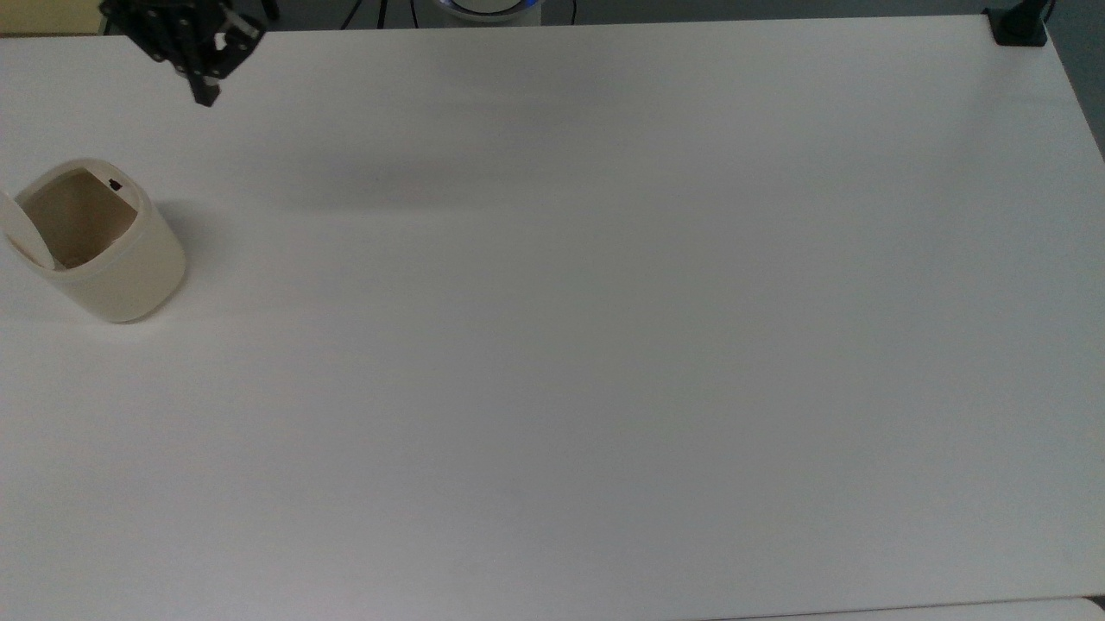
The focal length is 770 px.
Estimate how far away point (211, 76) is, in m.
0.642
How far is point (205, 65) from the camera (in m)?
0.625
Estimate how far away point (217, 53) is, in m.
0.632
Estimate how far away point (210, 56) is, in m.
0.632
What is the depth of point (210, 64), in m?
0.628
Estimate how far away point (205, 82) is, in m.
0.649
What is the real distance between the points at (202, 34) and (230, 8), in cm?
3.1
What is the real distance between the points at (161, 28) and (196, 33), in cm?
2.7
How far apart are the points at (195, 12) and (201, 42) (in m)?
0.032
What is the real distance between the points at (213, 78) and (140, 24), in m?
0.064
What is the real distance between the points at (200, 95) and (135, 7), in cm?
8.9
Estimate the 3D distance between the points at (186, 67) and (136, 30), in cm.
4.3
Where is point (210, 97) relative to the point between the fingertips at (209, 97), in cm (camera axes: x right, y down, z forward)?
0.6, 0.3, -1.1
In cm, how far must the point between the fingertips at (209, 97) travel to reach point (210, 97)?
1.3
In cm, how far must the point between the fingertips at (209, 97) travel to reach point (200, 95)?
1.5
